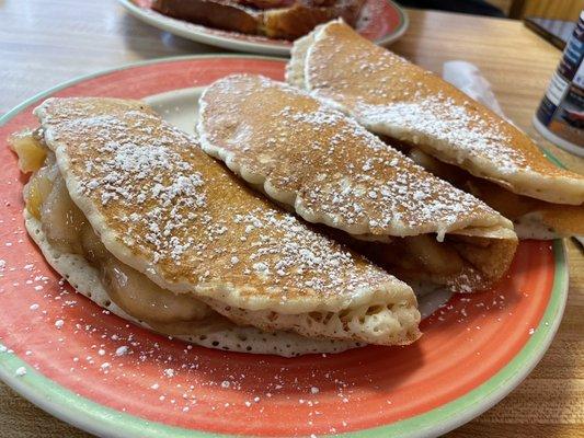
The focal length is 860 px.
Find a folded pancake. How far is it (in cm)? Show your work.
Location: (193, 239)
Edge pixels: (12, 143), (410, 341)
Size in pixels = √((410 − 12)² + (341 − 143)²) = 445 px
Physical size ≈ 14.5 cm
Depth = focal length × physical size ÷ size in pixels = 860 × 14.5 ÷ 445 = 28.0 cm
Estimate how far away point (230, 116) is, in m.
0.34
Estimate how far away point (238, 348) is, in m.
0.28
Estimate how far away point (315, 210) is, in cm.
29.4
